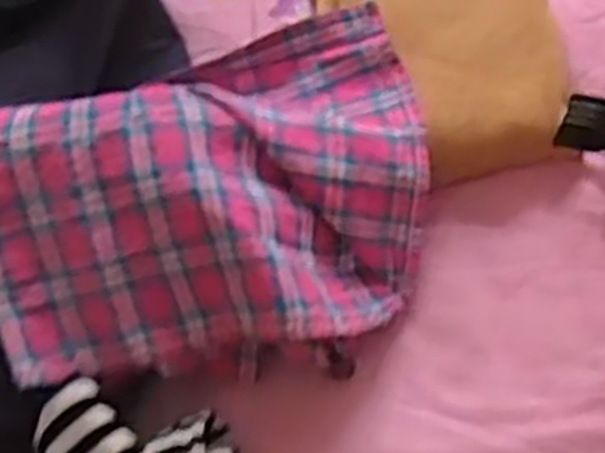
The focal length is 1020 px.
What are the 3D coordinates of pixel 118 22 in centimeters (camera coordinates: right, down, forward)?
(-14.0, -16.0, 84.6)

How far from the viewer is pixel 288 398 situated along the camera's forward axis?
2.327 ft

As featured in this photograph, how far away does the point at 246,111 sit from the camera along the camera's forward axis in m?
0.705

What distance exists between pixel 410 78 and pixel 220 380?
10.06 inches

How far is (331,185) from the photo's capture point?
70.2cm

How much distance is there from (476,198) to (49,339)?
0.305 m

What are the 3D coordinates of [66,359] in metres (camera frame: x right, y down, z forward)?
(-0.148, 0.086, 0.684)

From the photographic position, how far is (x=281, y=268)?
0.660m

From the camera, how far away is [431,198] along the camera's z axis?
734 millimetres

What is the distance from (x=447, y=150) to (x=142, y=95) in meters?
0.212

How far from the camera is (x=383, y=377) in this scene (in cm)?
70.4

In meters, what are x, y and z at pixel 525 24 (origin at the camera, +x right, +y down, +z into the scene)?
(0.167, -0.152, 0.749)

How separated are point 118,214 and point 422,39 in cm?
25.5

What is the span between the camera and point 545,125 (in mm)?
718

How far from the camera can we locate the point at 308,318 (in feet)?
2.154

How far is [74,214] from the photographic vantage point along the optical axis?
2.229 feet
